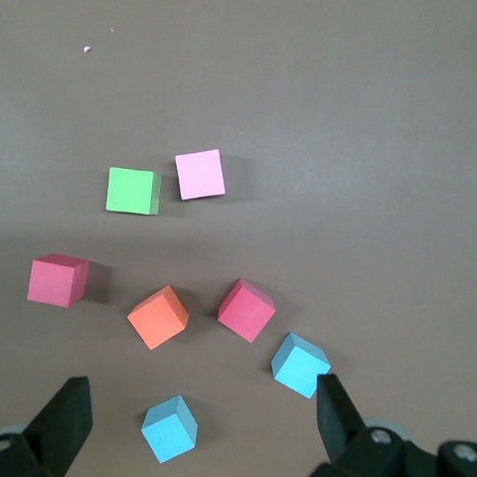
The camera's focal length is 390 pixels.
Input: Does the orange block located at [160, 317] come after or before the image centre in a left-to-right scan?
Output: before
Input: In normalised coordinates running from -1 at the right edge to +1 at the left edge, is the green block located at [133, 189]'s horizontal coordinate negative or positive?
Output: positive
